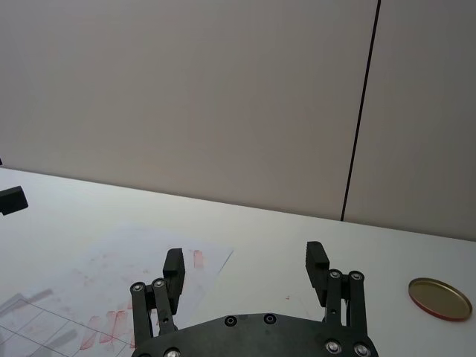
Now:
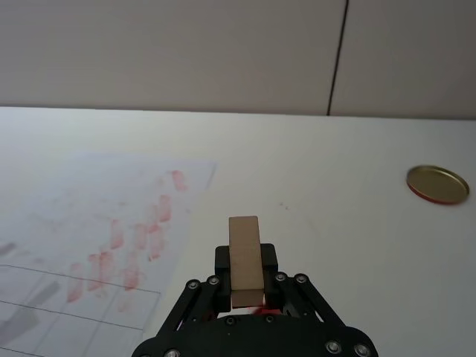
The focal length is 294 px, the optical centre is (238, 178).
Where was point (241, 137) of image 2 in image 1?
[259, 229]
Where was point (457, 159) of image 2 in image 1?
[464, 277]
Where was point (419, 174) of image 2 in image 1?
[421, 286]
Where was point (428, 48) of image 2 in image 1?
[428, 174]
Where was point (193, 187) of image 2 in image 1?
[209, 267]
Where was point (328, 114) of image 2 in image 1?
[342, 219]
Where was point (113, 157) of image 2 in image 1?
[148, 231]
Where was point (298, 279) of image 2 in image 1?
on the gripper
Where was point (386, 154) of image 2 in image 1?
[391, 262]
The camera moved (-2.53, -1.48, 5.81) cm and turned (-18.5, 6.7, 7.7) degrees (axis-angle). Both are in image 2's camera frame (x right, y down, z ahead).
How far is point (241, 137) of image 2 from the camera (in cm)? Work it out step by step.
Match in image 1: (259, 229)
Lens distortion: small
Without the rotation = (259, 229) rotated by (18.5, -6.7, -7.7) degrees = (225, 132)
Parallax in x = 225 - 241 = -16 px
Pixels from centre = 225 - 238 = -13 px
Depth = (focal length * move right - pixels from centre * move ahead) / parallax = (294 * (-2.53) - (-13) * 5.81) / (-16) = (-743.82 - (-75.53)) / (-16) = -668.29 / (-16) = 41.8 cm
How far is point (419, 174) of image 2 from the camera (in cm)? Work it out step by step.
Match in image 1: (421, 286)
Lens distortion: small
Without the rotation = (421, 286) rotated by (18.5, -6.7, -7.7) degrees = (374, 163)
Parallax in x = 374 - 419 = -45 px
Pixels from centre = 374 - 238 = 136 px
Depth = (focal length * move right - pixels from centre * move ahead) / parallax = (294 * (-2.53) - 136 * 5.81) / (-45) = (-743.82 - 790.16) / (-45) = -1533.98 / (-45) = 34.1 cm
